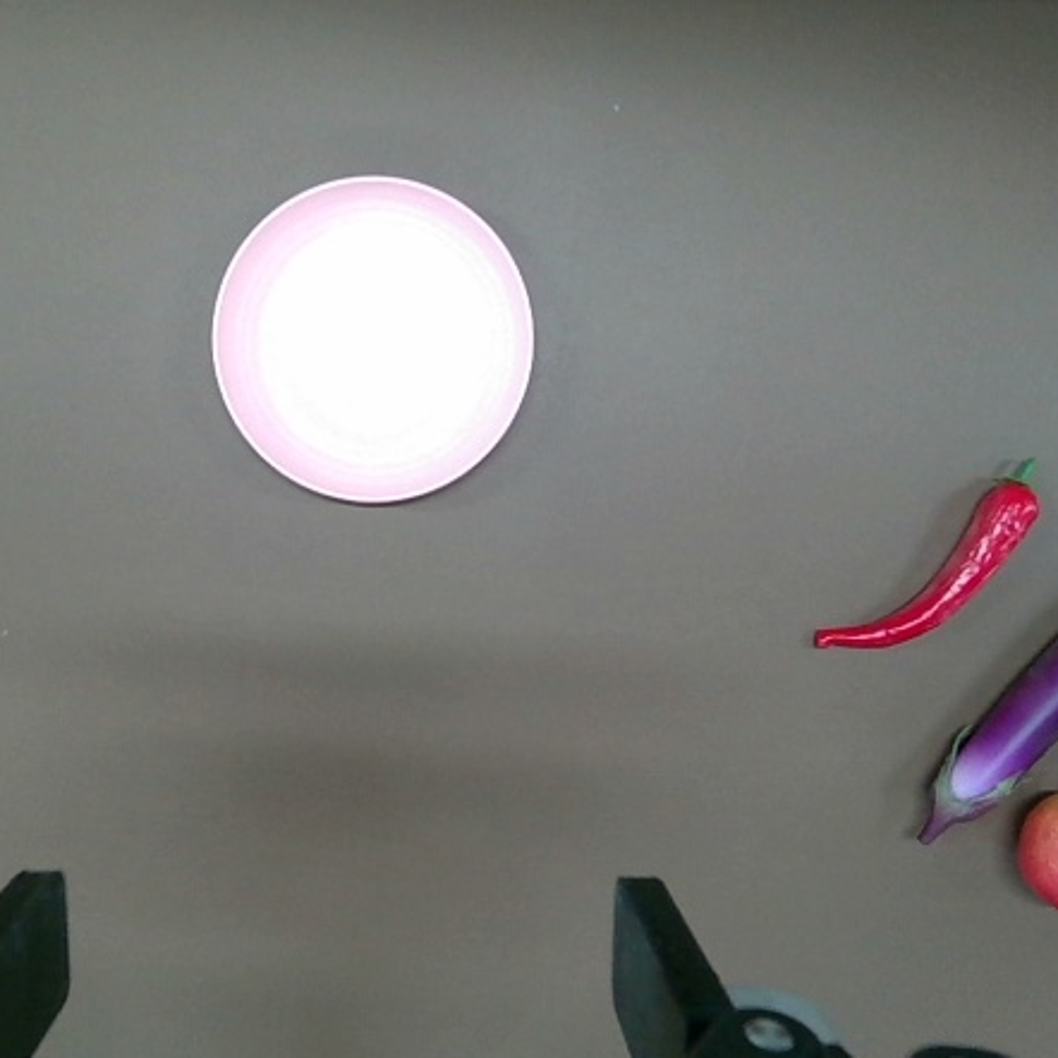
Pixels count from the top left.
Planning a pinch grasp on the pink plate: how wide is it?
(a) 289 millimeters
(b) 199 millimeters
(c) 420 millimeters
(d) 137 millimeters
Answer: b
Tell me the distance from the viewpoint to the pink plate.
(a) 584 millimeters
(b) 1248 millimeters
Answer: a
